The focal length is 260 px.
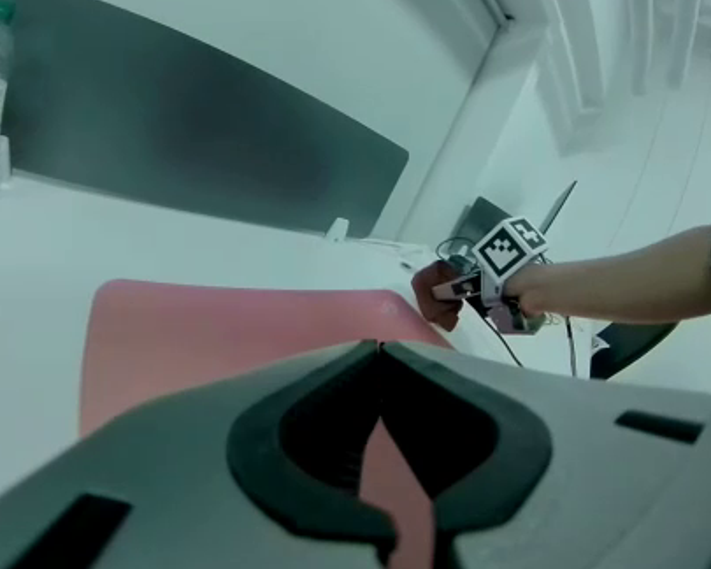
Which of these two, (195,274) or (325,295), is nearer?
(195,274)

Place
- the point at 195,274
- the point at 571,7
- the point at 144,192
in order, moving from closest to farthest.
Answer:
the point at 195,274
the point at 144,192
the point at 571,7

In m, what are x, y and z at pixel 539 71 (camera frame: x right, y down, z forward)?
(0.758, -0.838, 0.692)

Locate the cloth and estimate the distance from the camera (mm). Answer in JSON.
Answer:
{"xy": [436, 290], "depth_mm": 450}

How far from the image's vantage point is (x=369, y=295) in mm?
453

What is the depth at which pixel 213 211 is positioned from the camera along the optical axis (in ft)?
1.334

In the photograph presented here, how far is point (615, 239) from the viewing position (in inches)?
48.47

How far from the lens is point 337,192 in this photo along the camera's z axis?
0.513 meters

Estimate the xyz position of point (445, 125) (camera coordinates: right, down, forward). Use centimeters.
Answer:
(35.7, -62.7, 88.5)

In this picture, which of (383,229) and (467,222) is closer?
(467,222)

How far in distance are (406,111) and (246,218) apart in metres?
0.671

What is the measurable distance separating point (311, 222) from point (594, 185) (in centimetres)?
188.7

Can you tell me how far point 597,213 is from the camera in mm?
1281

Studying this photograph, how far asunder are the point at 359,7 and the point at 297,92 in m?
0.454

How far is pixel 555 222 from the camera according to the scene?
147.2 cm

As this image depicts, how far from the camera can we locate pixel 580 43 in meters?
0.694

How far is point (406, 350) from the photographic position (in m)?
0.104

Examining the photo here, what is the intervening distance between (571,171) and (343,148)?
180.9 centimetres
